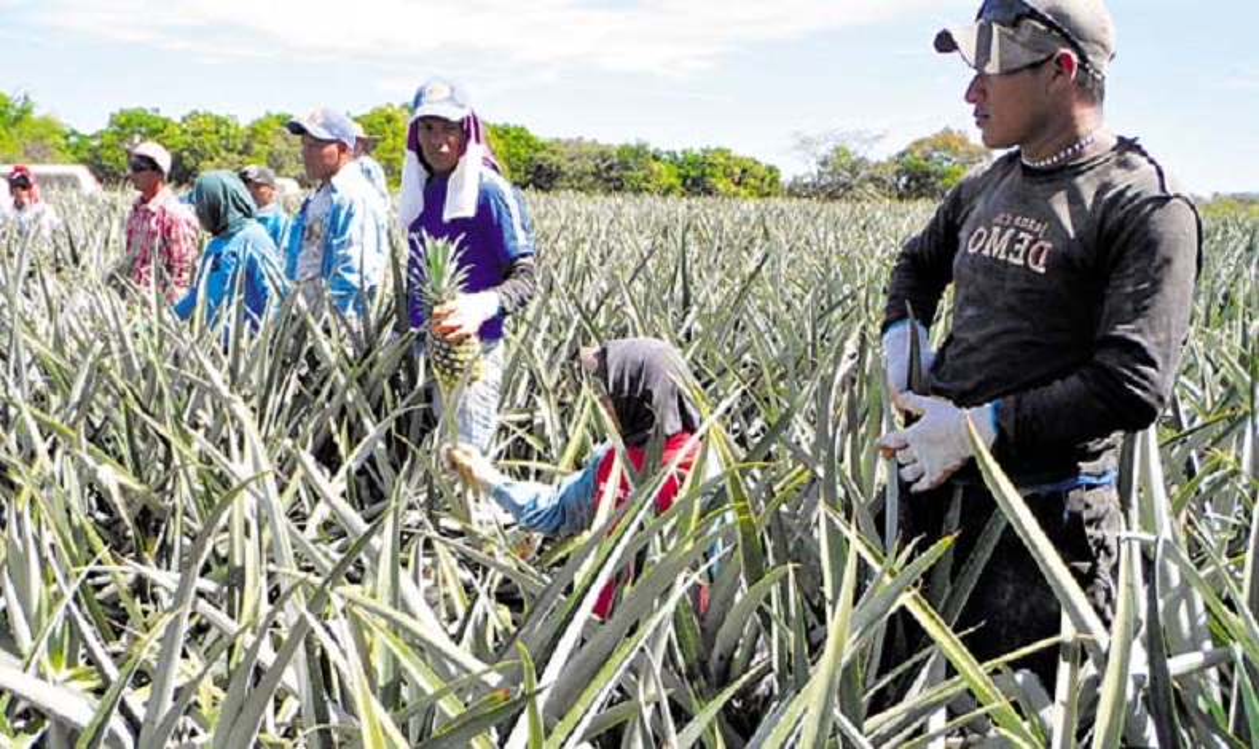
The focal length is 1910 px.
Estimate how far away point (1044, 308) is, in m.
3.601
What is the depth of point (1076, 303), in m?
3.582
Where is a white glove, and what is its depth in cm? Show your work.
Pixel: (936, 439)
Opposite edges: (898, 462), (995, 405)
Apparent size = sqrt((995 - 898)^2 + (462 - 405)^2) = 113 px
Real size: about 20.9 cm
Depth = focal length * real size / apparent size = 1910 * 20.9 / 113 = 353.3 cm
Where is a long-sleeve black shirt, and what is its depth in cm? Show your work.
Pixel: (1057, 301)
Opposite edges: (1028, 483), (1079, 161)
Apparent size = sqrt((1079 - 1028)^2 + (483 - 161)^2) = 326 px
Real size: about 60.7 cm
Depth = focal length * real size / apparent size = 1910 * 60.7 / 326 = 355.6 cm
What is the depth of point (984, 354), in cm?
372.4
